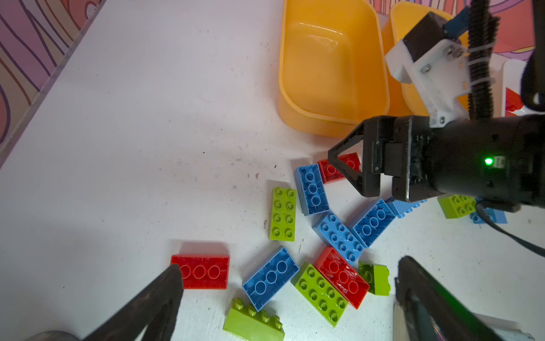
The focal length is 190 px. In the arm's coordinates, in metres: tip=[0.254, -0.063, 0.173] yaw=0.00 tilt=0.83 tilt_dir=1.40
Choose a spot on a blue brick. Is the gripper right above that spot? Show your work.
Blue brick: pixel (279, 269)
Where the gripper would land: (249, 255)
Error right in the image ≈ 0.036 m
Error up in the image ≈ -0.014 m
Image right, in the arm's axes = (cos(yaw), sin(yaw)) = (cos(0.00), sin(0.00)) = (1.000, 0.000)
Image up, in the arm's axes = (-sin(yaw), cos(yaw)) = (0.000, 1.000)
Move = error right · image right + error up · image up = 0.036 · (1.000, 0.000) + (-0.014) · (0.000, 1.000) = (0.036, -0.014) m
Goal = tip + move = (0.254, -0.063) + (0.036, -0.014) = (0.290, -0.077) m
Length of the move = √(0.036² + (-0.014)²) = 0.039 m
Lined up (within 0.02 m)? 0.039 ≥ 0.02, so no
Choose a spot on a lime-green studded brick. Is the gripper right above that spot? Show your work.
Lime-green studded brick: pixel (313, 286)
Where the gripper would land: (249, 255)
Error right in the image ≈ 0.077 m
Error up in the image ≈ -0.032 m
Image right, in the arm's axes = (cos(yaw), sin(yaw)) = (cos(0.00), sin(0.00)) = (1.000, 0.000)
Image up, in the arm's axes = (-sin(yaw), cos(yaw)) = (0.000, 1.000)
Move = error right · image right + error up · image up = 0.077 · (1.000, 0.000) + (-0.032) · (0.000, 1.000) = (0.077, -0.032) m
Goal = tip + move = (0.254, -0.063) + (0.077, -0.032) = (0.331, -0.095) m
Length of the move = √(0.077² + (-0.032)²) = 0.083 m
Lined up (within 0.02 m)? 0.083 ≥ 0.02, so no
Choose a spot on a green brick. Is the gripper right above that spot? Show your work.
Green brick: pixel (250, 324)
Where the gripper would land: (249, 255)
Error right in the image ≈ 0.002 m
Error up in the image ≈ -0.060 m
Image right, in the arm's axes = (cos(yaw), sin(yaw)) = (cos(0.00), sin(0.00)) = (1.000, 0.000)
Image up, in the arm's axes = (-sin(yaw), cos(yaw)) = (0.000, 1.000)
Move = error right · image right + error up · image up = 0.002 · (1.000, 0.000) + (-0.060) · (0.000, 1.000) = (0.002, -0.060) m
Goal = tip + move = (0.254, -0.063) + (0.002, -0.060) = (0.256, -0.123) m
Length of the move = √(0.002² + (-0.060)²) = 0.060 m
Lined up (within 0.02 m)? 0.060 ≥ 0.02, so no
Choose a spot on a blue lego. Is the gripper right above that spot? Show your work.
Blue lego: pixel (330, 229)
Where the gripper would land: (249, 255)
Error right in the image ≈ 0.105 m
Error up in the image ≈ 0.030 m
Image right, in the arm's axes = (cos(yaw), sin(yaw)) = (cos(0.00), sin(0.00)) = (1.000, 0.000)
Image up, in the arm's axes = (-sin(yaw), cos(yaw)) = (0.000, 1.000)
Move = error right · image right + error up · image up = 0.105 · (1.000, 0.000) + 0.030 · (0.000, 1.000) = (0.105, 0.030) m
Goal = tip + move = (0.254, -0.063) + (0.105, 0.030) = (0.359, -0.033) m
Length of the move = √(0.105² + 0.030²) = 0.109 m
Lined up (within 0.02 m)? 0.109 ≥ 0.02, so no
